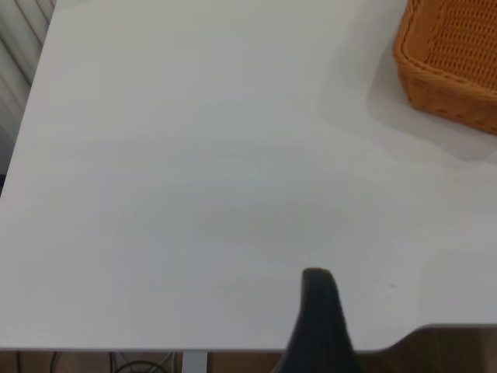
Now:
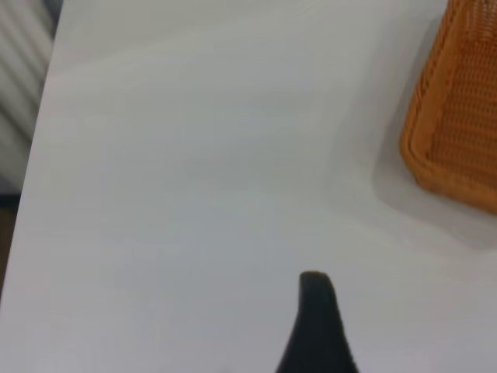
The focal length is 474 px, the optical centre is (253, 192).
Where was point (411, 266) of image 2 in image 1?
[407, 176]
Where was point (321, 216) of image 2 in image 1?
[318, 133]
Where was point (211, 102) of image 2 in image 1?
[210, 37]
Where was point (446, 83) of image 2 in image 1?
[437, 10]
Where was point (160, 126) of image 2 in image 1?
[160, 57]
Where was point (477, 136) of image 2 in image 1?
[468, 59]
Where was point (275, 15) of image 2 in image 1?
out of view
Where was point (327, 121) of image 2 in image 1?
[323, 51]
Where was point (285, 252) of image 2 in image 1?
[283, 166]
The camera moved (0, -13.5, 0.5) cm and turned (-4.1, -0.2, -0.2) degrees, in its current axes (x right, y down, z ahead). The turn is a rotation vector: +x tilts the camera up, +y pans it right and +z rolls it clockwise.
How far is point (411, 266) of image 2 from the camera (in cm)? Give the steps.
Same point in image 1: (407, 176)
Lens distortion: small
Corrected for the turn = (407, 176) rotated by (4.1, 0.2, 0.2) degrees = (410, 142)
Parallax in y = 142 − 266 = -124 px
Pixels from centre = 142 − 192 = -50 px
Depth = (focal length × move down − pixels from centre × move ahead) / parallax = (474 × (-13.5) − (-50) × 0.5) / (-124) = (-6399 − (-25)) / (-124) = -6374 / (-124) = 51.4 cm
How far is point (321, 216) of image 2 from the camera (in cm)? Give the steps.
Same point in image 1: (318, 133)
Lens distortion: small
Corrected for the turn = (318, 133) rotated by (4.1, 0.2, 0.2) degrees = (321, 98)
Parallax in y = 98 − 216 = -118 px
Pixels from centre = 98 − 192 = -94 px
Depth = (focal length × move down − pixels from centre × move ahead) / parallax = (474 × (-13.5) − (-94) × 0.5) / (-118) = (-6399 − (-47)) / (-118) = -6352 / (-118) = 53.8 cm
